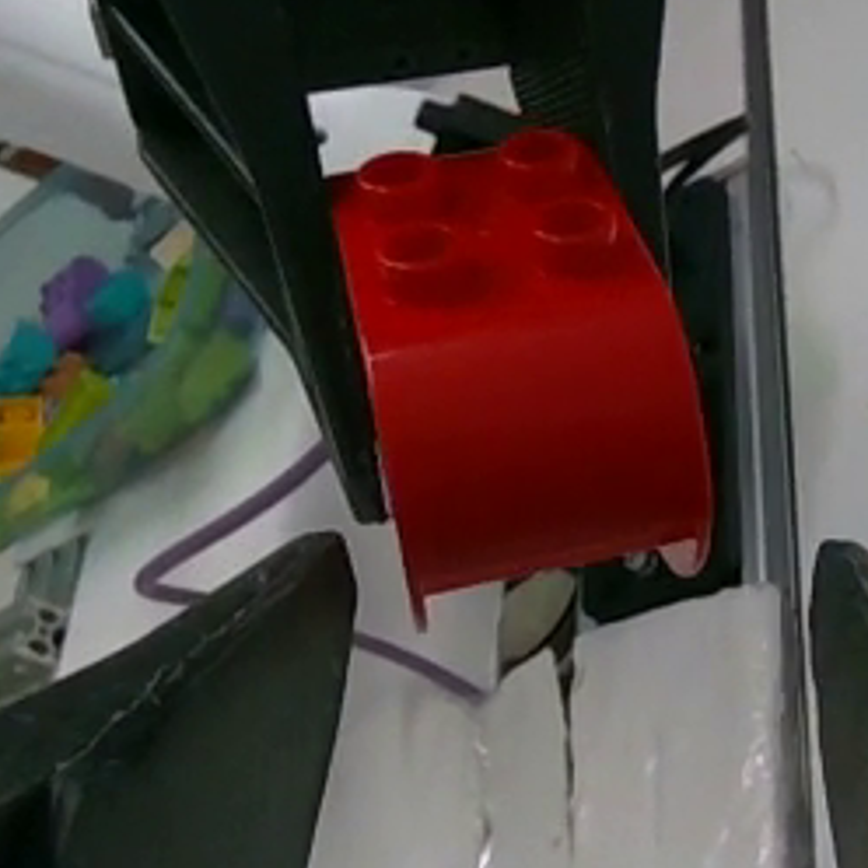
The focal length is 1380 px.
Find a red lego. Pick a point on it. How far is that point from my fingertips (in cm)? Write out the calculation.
Where the fingertips would meet: pixel (576, 563), depth ≈ 14.9 cm
Red lego: pixel (540, 432), depth ≈ 13.7 cm
Ahead = object depth - fingertip depth = 13.7 - 14.9 = -1.2 cm
Right of the fingertips ≈ -0.3 cm
Down from the fingertips ≈ -1.4 cm
Total distance = √(ahead² + right² + down²) = √((-1.2)² + (-0.3)² + (-1.4)²) = 1.9 cm
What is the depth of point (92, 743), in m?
0.09
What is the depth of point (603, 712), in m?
0.51
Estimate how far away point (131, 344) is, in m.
0.85
